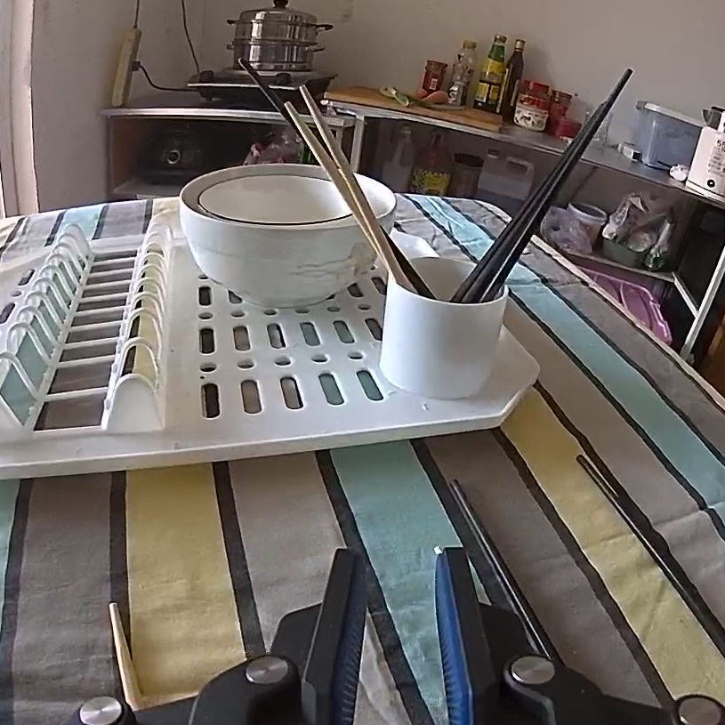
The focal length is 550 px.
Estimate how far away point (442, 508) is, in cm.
26.1
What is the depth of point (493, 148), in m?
1.493
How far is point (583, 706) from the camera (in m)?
0.067
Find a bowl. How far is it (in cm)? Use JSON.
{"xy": [276, 236], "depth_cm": 30.5}
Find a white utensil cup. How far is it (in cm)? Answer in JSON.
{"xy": [439, 349], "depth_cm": 29.0}
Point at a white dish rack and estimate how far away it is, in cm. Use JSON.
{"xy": [88, 357], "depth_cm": 29.9}
